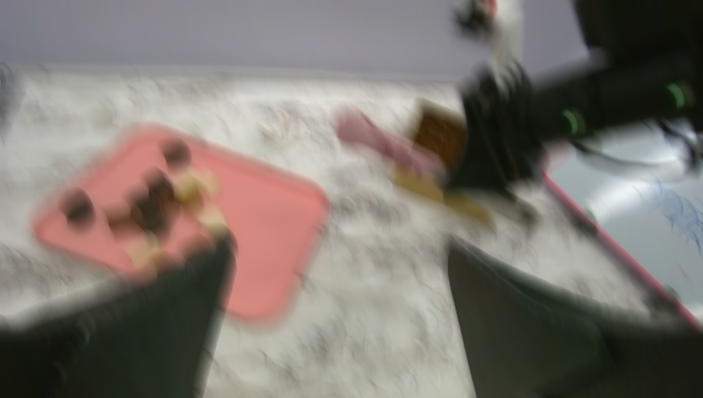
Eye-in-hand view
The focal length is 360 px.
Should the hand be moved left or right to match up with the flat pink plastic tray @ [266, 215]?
Left

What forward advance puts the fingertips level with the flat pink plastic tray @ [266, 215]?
Roughly 0.224 m

